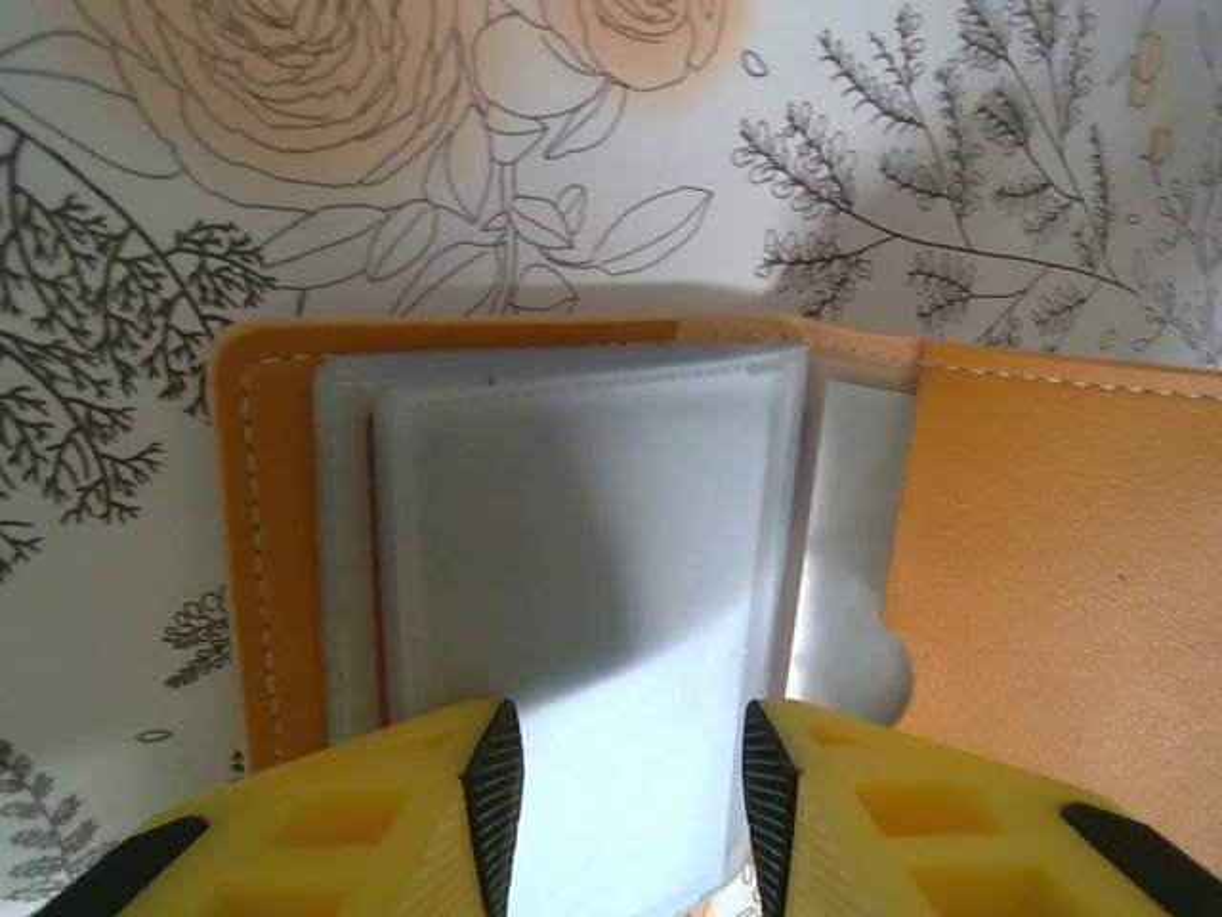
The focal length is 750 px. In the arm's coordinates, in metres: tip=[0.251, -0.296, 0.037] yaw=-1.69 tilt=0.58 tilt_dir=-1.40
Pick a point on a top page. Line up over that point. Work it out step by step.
Top page: at (575, 554)
Going straight down, the gripper lands at: (589, 691)
Offset right in the image ≈ -0.002 m
Offset up in the image ≈ 0.021 m
Image right, in the arm's axes = (cos(yaw), sin(yaw)) = (cos(-1.69), sin(-1.69)) = (-0.119, -0.993)
Image up, in the arm's axes = (-sin(yaw), cos(yaw)) = (0.993, -0.119)
Move = offset right × image right + offset up × image up = -0.002 × (-0.119, -0.993) + 0.021 × (0.993, -0.119) = (0.021, -0.001) m
New position = tip + move = (0.251, -0.296) + (0.021, -0.001) = (0.272, -0.297) m
Length of the move = √(0.021² + (-0.001)²) = 0.021 m
Already lined up (within 0.02 m)? 0.021 ≥ 0.02, so no
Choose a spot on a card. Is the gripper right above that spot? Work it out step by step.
Card: at (379, 640)
Going straight down, the gripper lands at: (589, 691)
Offset right in the image ≈ -0.027 m
Offset up in the image ≈ 0.014 m
Image right, in the arm's axes = (cos(yaw), sin(yaw)) = (cos(-1.69), sin(-1.69)) = (-0.119, -0.993)
Image up, in the arm's axes = (-sin(yaw), cos(yaw)) = (0.993, -0.119)
Move = offset right × image right + offset up × image up = -0.027 × (-0.119, -0.993) + 0.014 × (0.993, -0.119) = (0.017, 0.025) m
New position = tip + move = (0.251, -0.296) + (0.017, 0.025) = (0.268, -0.271) m
Length of the move = √(0.017² + 0.025²) = 0.030 m
Lined up (within 0.02 m)? 0.030 ≥ 0.02, so no
